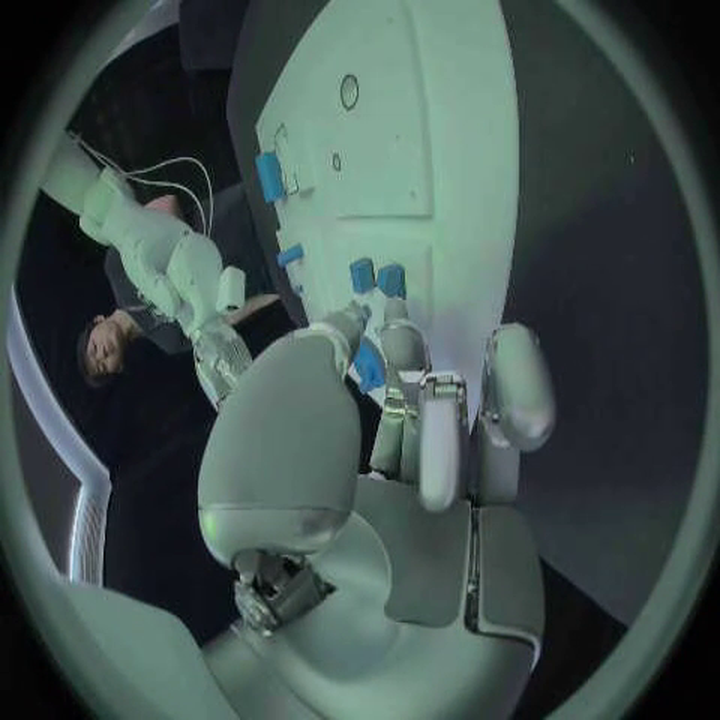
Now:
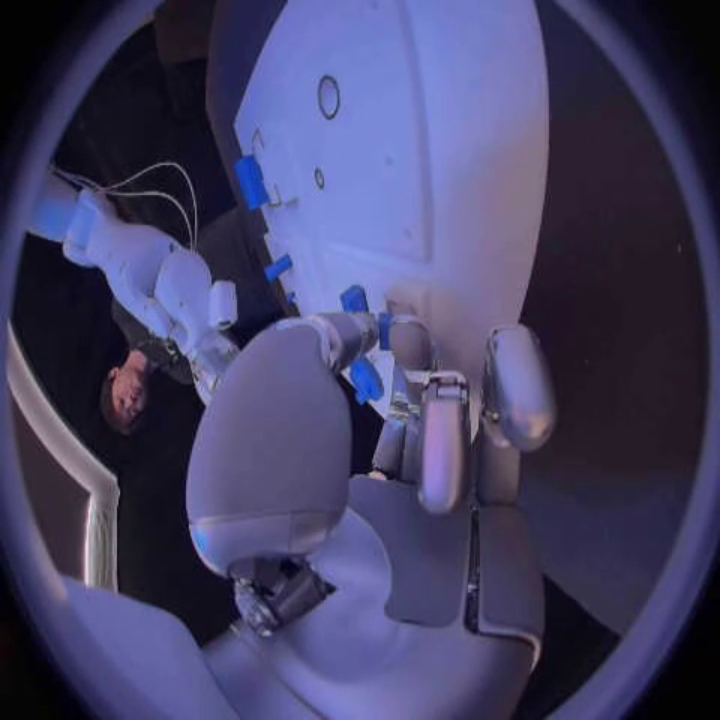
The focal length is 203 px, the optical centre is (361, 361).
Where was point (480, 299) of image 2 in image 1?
[477, 248]
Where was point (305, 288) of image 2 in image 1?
[313, 277]
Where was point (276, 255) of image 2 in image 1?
[287, 245]
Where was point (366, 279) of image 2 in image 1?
[374, 252]
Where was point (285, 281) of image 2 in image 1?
[294, 271]
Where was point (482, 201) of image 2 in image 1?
[472, 162]
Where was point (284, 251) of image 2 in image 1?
[295, 240]
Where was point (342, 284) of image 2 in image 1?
[352, 258]
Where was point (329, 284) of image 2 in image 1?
[337, 266]
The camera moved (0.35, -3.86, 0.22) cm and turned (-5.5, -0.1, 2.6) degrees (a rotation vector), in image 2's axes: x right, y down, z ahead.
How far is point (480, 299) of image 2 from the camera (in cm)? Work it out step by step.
In image 1: (477, 248)
Lens distortion: too large to triangulate
Estimated depth: about 9.0 cm
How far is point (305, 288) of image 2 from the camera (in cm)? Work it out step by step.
In image 1: (313, 277)
Lens distortion: too large to triangulate
Estimated depth: about 26.1 cm
